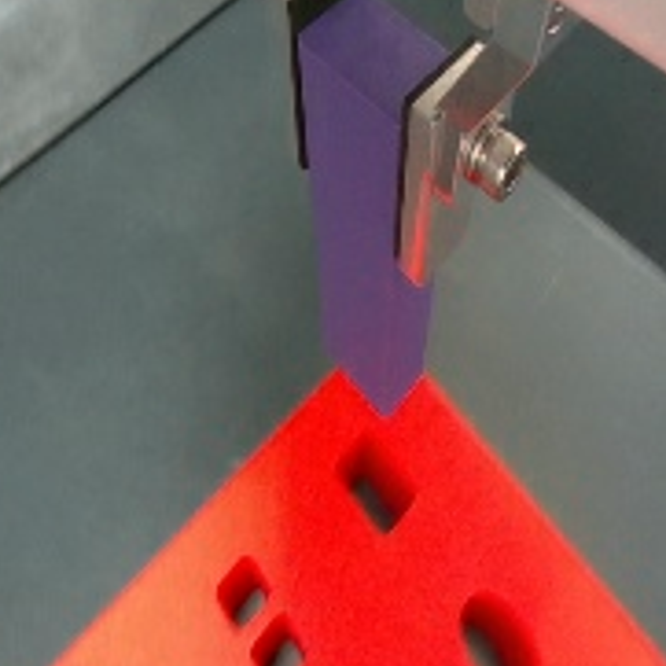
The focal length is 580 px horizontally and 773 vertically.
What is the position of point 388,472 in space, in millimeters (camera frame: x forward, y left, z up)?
(292, -28, -53)

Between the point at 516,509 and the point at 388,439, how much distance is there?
0.065 metres

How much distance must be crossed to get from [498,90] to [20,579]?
307 millimetres

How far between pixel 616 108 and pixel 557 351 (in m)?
0.122

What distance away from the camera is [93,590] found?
0.303 meters

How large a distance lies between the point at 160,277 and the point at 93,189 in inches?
3.16

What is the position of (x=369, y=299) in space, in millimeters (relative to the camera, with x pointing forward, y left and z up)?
(170, -11, 7)

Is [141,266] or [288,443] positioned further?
[141,266]

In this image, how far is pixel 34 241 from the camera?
0.389m

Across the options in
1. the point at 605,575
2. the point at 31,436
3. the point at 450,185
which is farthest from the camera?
the point at 31,436

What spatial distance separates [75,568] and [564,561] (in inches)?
9.67

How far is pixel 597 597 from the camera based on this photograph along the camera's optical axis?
0.254 meters

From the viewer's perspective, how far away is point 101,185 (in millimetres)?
408

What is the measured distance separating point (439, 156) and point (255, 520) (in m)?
0.187

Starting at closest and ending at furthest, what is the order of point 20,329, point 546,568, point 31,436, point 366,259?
point 366,259 → point 546,568 → point 31,436 → point 20,329

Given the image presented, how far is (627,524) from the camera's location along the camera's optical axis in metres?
0.317

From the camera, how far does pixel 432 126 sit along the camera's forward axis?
109mm

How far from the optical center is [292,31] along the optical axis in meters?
0.128

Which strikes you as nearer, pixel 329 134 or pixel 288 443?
pixel 329 134

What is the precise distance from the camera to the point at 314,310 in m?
0.370

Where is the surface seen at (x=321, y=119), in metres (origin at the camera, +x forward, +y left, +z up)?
(0.137, 0.003, 0.039)

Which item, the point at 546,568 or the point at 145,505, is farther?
the point at 145,505

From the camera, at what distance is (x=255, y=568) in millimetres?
265
